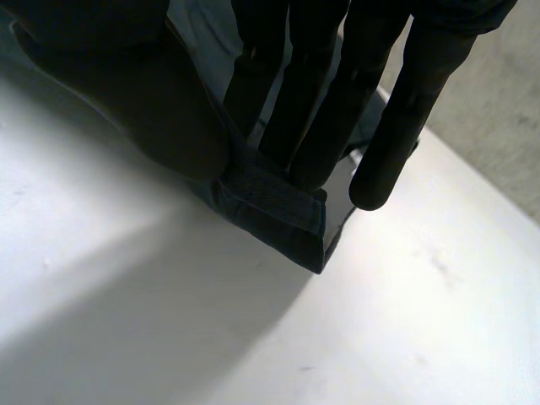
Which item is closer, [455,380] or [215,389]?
[215,389]

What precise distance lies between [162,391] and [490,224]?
0.482 metres

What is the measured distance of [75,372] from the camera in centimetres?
12.6

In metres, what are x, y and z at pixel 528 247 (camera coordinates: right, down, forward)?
(0.377, 0.069, 0.475)

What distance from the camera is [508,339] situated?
0.290 meters

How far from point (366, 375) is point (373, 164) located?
0.436ft

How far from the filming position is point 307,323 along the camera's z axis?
194 millimetres

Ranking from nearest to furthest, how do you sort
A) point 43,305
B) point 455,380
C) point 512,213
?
point 43,305
point 455,380
point 512,213

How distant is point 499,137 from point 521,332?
389 millimetres

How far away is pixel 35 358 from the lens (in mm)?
123

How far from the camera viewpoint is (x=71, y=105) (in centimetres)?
20.9

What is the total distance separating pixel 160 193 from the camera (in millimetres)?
201

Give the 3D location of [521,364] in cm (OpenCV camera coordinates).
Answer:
(21.3, 13.8, 27.5)

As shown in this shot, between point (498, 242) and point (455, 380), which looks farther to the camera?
point (498, 242)

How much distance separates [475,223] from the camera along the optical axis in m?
0.431

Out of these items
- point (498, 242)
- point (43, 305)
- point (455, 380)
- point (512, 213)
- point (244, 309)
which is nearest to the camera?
point (43, 305)

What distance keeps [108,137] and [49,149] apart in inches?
1.39

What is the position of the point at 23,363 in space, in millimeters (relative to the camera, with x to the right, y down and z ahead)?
(-89, 60, 120)

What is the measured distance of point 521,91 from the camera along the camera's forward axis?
0.535 meters

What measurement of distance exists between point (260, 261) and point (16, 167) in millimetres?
140

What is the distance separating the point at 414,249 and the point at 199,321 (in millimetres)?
224

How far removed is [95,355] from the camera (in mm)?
132

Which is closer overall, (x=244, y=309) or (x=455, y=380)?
(x=244, y=309)
